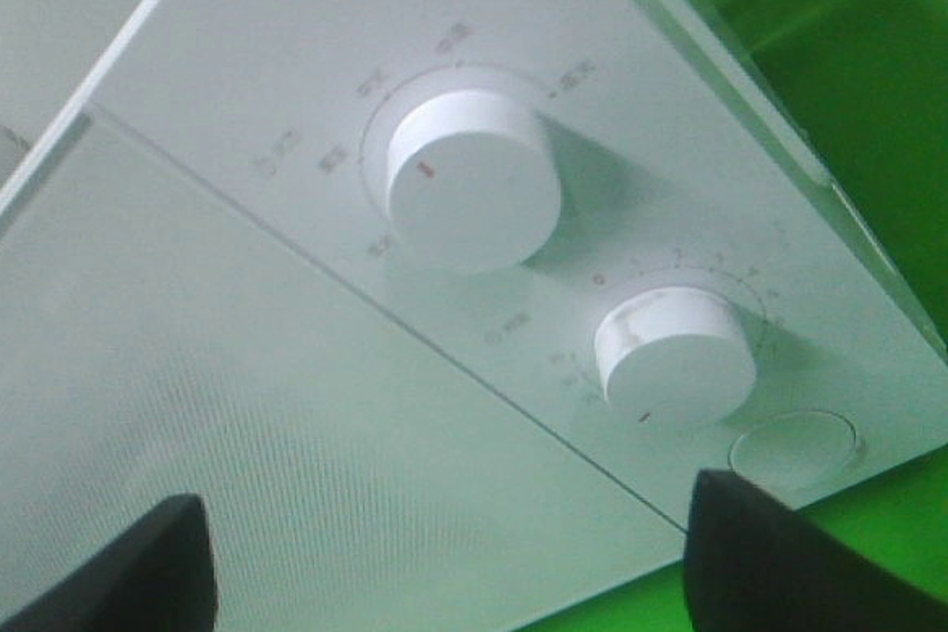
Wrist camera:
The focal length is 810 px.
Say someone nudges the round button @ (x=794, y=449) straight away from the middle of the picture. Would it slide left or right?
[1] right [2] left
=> [1]
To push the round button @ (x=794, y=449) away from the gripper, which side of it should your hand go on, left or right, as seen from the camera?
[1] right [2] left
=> [2]
